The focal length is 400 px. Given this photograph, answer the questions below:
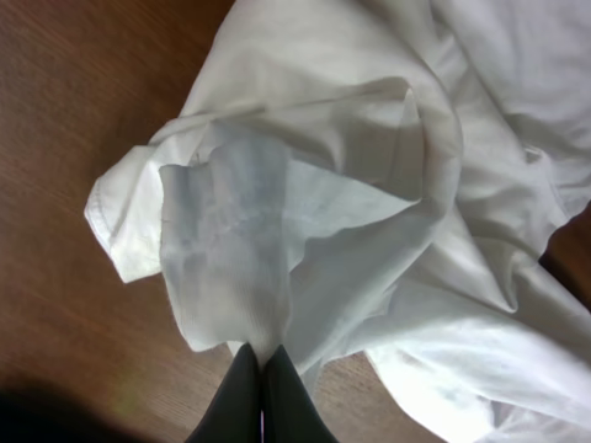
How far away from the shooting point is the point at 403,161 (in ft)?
0.744

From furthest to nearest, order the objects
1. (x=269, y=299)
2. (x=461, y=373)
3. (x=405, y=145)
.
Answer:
1. (x=461, y=373)
2. (x=405, y=145)
3. (x=269, y=299)

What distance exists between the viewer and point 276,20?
0.195 m

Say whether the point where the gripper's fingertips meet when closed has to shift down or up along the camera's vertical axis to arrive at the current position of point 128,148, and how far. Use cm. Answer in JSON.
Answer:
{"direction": "up", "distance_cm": 7.3}

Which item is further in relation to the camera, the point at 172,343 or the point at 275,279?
the point at 172,343

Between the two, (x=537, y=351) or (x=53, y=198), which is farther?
(x=537, y=351)

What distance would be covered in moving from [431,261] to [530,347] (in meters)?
0.093

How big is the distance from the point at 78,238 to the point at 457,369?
0.260 m

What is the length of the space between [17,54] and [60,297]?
0.446 ft

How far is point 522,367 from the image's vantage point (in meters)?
0.283

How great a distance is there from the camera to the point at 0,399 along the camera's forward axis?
0.816ft

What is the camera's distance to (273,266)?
0.375 ft

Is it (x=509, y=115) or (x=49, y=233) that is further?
(x=509, y=115)

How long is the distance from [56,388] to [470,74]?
32.3cm

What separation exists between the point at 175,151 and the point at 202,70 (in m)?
0.043

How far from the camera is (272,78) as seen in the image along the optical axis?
8.07 inches

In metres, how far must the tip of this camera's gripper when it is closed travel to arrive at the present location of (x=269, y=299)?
0.018

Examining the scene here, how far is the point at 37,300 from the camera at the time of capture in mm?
229

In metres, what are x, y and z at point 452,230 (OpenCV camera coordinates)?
(0.095, 0.006, 0.250)

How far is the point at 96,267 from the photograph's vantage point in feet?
0.751

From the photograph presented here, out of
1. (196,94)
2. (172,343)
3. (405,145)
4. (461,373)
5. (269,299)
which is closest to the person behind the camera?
(269,299)

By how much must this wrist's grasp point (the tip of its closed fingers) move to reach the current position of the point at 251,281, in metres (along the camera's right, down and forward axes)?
(-0.004, -0.018, 0.014)

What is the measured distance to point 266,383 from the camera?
0.073 m

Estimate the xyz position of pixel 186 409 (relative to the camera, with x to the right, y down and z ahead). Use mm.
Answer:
(-78, 134, 278)

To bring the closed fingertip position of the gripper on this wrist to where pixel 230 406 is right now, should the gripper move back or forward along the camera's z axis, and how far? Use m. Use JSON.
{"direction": "back", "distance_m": 0.031}

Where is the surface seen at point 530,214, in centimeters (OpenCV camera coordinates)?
(15.1, -0.4, 26.9)

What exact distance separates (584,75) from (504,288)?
13.5 centimetres
